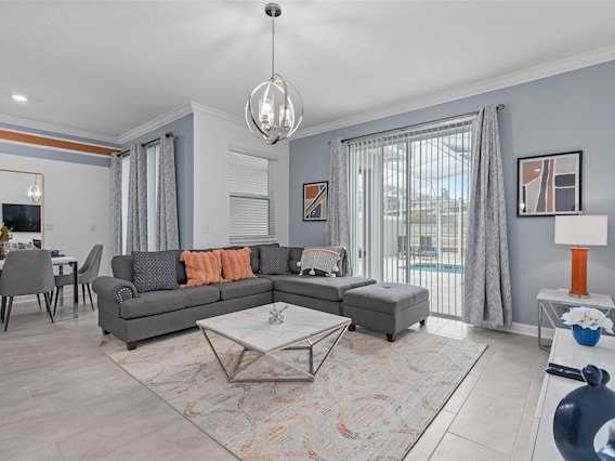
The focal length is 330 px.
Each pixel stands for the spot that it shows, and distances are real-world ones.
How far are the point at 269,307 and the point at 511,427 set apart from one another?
6.61 ft

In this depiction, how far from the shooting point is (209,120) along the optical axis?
4.83 m

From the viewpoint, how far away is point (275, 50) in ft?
10.4

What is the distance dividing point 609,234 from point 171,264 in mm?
4537

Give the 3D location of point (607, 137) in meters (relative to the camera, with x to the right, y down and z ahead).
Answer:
(2.83, -0.87, 3.03)

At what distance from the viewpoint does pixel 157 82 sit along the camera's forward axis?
154 inches

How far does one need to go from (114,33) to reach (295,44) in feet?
5.06

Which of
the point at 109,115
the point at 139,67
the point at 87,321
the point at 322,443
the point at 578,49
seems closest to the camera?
the point at 322,443

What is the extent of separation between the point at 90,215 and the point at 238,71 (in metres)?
4.29

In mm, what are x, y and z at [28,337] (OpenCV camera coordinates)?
(-2987, 1146, 3724)

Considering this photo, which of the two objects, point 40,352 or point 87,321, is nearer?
point 40,352

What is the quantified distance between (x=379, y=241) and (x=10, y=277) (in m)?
4.49

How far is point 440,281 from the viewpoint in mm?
4191

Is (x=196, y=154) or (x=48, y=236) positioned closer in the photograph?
(x=196, y=154)

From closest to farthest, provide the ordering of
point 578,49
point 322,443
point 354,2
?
1. point 322,443
2. point 354,2
3. point 578,49

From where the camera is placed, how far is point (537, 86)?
3413 millimetres

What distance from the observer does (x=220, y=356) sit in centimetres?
303

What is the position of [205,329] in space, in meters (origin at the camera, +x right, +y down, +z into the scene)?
(-0.81, 0.79, 2.69)

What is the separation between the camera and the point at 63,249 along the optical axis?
19.1ft

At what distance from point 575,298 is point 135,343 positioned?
410cm

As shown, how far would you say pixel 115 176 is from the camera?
20.3 ft

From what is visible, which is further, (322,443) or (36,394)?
(36,394)

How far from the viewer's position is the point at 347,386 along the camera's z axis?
8.05 ft
